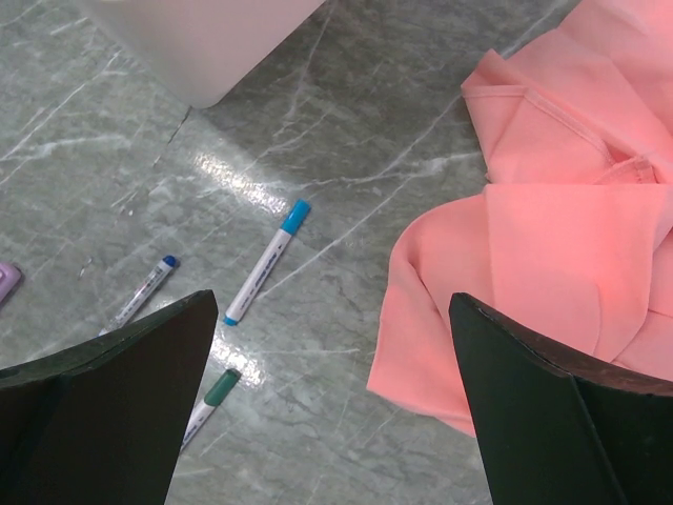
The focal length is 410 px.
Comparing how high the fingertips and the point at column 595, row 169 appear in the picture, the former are lower.
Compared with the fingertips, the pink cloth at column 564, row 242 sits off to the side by 16.0 cm right.
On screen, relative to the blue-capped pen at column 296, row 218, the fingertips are lower.
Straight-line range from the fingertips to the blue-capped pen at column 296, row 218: 21.5 cm.
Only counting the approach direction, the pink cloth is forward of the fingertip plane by 11.0 cm.
